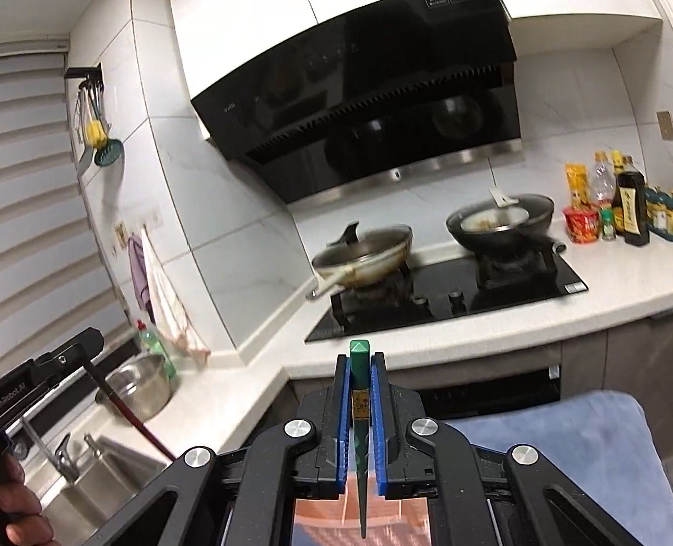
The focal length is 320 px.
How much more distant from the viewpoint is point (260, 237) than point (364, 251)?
0.195 m.

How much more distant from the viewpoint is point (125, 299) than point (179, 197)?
0.207 m.

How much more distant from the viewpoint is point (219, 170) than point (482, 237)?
0.193 m.

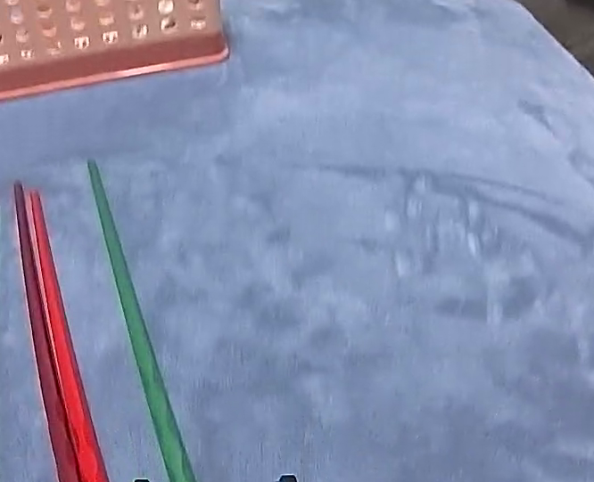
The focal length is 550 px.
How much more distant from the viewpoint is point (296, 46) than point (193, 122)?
0.081 m.

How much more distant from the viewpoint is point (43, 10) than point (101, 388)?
0.133 m.

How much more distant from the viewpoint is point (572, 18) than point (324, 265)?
0.509 m.

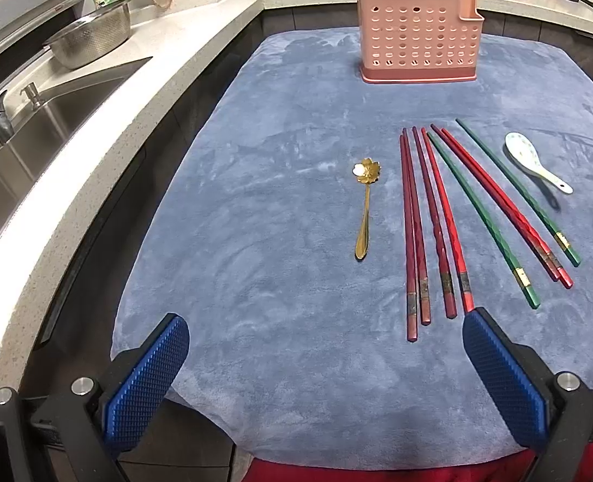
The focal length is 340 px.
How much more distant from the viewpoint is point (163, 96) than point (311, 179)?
0.080 m.

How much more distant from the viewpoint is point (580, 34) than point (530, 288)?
0.327 m.

